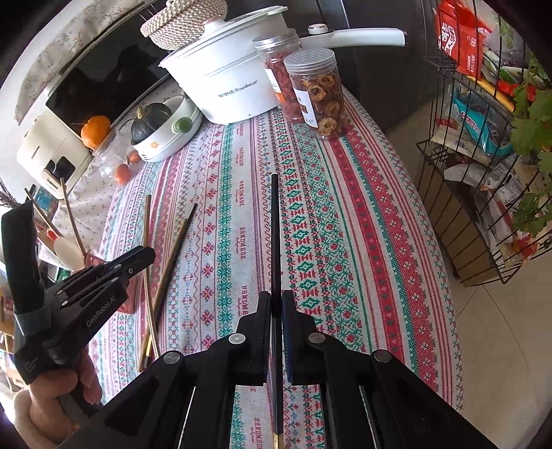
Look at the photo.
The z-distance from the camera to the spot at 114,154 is 35.5 centimeters.
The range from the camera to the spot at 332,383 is 5.1 centimeters.
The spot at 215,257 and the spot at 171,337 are 11.7 centimeters apart.
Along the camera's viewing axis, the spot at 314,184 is 23.7 centimeters out.
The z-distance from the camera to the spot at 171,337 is 22.2 centimeters.
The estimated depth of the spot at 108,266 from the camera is 15.4 centimeters.
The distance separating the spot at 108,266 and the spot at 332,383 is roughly 20.6 centimeters.
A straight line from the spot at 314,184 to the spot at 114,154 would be 46.2 centimeters long.
